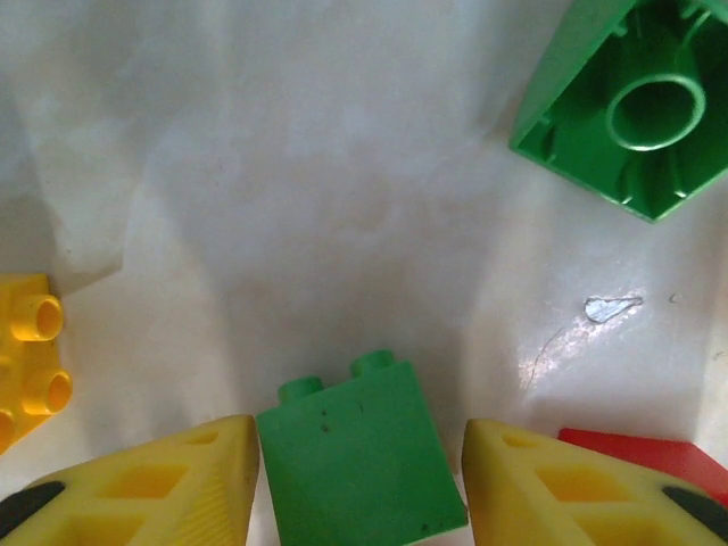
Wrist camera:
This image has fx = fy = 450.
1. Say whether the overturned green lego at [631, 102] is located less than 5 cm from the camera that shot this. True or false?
False
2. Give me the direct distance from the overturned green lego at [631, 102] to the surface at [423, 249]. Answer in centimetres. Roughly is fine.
4 cm
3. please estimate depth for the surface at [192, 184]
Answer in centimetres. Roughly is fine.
9 cm
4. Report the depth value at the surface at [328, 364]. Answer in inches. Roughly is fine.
4 in
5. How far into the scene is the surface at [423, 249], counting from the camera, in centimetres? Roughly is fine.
9 cm
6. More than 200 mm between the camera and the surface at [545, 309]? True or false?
False
